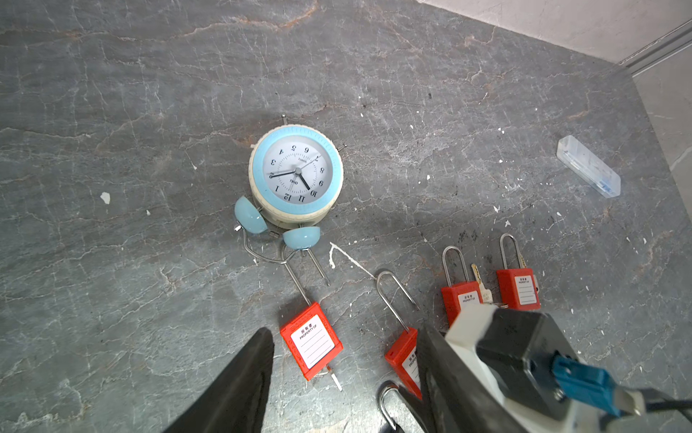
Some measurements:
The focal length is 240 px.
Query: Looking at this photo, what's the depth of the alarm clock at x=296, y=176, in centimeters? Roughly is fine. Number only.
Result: 21
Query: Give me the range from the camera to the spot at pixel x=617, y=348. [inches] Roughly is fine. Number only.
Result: 13
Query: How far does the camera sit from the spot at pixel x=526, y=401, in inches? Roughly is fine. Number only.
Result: 4
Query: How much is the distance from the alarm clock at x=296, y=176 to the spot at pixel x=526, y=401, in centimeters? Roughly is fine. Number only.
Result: 20
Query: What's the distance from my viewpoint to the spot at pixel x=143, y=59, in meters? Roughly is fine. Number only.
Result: 0.24
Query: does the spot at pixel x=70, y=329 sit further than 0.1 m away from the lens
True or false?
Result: True
